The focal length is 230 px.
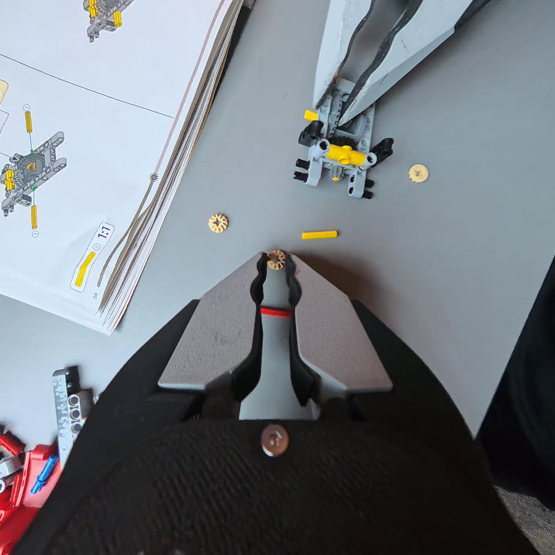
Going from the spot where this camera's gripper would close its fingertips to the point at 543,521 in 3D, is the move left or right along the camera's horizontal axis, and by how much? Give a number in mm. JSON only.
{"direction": "right", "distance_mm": 890}

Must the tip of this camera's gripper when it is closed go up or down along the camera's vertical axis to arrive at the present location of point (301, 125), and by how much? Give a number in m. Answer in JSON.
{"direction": "up", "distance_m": 0.094}

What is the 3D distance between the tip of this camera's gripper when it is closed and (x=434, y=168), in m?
0.13

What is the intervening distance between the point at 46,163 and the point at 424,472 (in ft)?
0.81

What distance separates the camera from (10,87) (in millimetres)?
162

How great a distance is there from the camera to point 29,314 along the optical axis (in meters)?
0.15

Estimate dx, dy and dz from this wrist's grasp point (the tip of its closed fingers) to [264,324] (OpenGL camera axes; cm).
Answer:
(-0.8, -4.7, -0.4)

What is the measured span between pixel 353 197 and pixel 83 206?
0.18 m

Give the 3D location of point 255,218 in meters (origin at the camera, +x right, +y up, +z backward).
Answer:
(-0.016, 0.041, -0.162)

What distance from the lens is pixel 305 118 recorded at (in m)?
0.15

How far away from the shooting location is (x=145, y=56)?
16.0cm

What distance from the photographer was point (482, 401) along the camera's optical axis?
0.15m

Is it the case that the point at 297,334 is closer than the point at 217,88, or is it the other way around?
the point at 297,334

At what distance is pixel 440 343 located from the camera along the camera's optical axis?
0.513 ft

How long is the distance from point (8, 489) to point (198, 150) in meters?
0.24

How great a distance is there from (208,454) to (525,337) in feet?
0.85

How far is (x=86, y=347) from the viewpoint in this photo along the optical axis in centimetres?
15.3

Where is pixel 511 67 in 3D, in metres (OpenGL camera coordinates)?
(0.173, 0.155, -0.172)

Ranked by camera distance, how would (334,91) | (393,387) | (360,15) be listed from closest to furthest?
1. (393,387)
2. (360,15)
3. (334,91)

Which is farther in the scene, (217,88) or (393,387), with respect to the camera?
(217,88)

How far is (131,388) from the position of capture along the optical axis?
2.50 inches

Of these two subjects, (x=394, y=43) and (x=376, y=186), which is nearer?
(x=394, y=43)

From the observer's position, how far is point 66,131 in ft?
0.53

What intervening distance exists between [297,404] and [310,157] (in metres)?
0.16

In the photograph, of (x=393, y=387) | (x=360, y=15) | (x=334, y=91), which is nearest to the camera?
(x=393, y=387)

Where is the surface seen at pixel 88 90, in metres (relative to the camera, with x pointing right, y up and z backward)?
(-0.131, 0.129, -0.161)

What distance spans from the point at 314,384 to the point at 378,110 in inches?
7.58
